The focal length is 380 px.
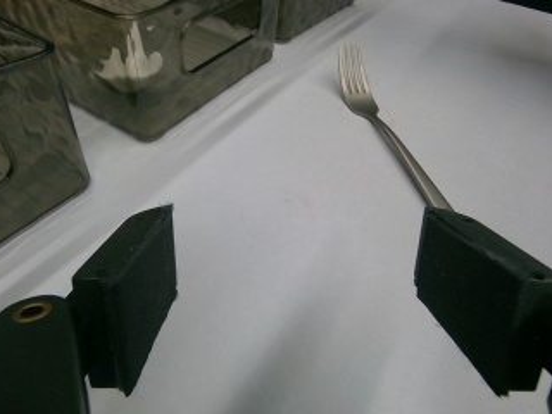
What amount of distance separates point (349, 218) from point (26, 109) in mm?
162

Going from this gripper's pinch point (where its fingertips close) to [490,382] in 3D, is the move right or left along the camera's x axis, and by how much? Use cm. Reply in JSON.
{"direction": "right", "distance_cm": 3.7}

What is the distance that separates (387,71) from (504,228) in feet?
0.561

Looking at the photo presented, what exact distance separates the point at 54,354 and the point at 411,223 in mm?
194

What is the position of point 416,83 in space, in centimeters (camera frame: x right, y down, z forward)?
(11.8, -10.4, 31.8)

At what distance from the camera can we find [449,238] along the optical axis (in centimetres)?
8.7

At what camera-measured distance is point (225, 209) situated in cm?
20.4

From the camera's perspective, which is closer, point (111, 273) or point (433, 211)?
point (111, 273)

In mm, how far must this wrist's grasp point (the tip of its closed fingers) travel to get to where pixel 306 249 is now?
81

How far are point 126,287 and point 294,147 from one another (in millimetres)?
188

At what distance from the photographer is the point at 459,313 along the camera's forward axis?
0.084m

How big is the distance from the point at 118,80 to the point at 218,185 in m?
0.079

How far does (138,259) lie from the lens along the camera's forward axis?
0.074 metres

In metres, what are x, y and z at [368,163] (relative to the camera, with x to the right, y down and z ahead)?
(0.059, -0.028, 0.243)

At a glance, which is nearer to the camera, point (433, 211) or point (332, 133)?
point (433, 211)

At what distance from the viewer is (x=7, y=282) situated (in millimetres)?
161

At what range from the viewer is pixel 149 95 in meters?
0.209

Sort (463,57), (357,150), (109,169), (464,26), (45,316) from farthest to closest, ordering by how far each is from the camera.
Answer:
(464,26) > (463,57) > (357,150) > (109,169) > (45,316)

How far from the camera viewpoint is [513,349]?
0.070m

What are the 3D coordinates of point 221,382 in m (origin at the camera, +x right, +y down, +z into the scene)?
(-0.021, 0.069, 0.147)

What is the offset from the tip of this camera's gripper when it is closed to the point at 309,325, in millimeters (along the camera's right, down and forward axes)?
(9, 45, 53)

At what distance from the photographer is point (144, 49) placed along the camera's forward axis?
0.189 metres

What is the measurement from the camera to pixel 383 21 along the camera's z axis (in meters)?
0.394

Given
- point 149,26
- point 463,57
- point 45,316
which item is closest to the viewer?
point 45,316

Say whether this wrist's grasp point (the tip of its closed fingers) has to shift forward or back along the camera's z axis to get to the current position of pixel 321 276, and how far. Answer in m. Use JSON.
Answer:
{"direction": "forward", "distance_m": 0.070}

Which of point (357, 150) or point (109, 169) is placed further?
point (357, 150)

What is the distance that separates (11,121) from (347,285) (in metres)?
0.163
